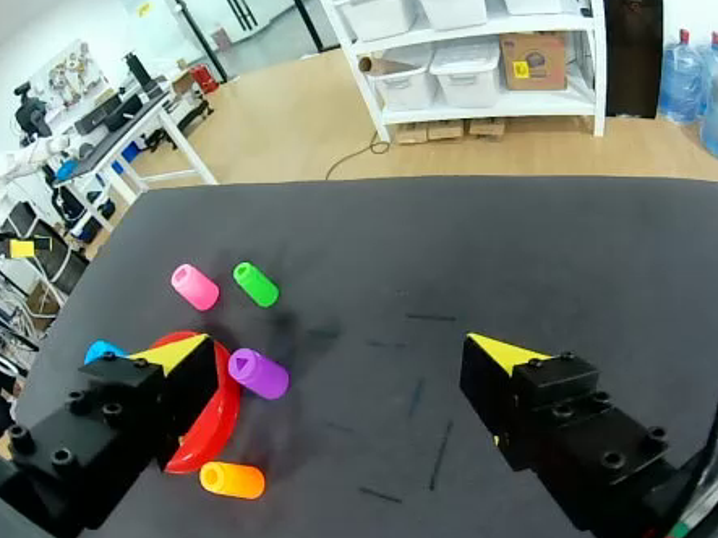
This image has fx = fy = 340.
Operator: Find the real distance, not the image one, between the spot at (532, 106) and the spot at (453, 357).
Robot: ~1386 mm
Operator: What distance separates the spot at (453, 357) from the camera?
Robot: ~275 mm
Operator: Between the spot at (264, 493) and the spot at (488, 349), which is at greater depth?
Robot: the spot at (264, 493)
Operator: For this photo, is the spot at (313, 135) or the spot at (621, 229) closer to the camera?
Robot: the spot at (621, 229)
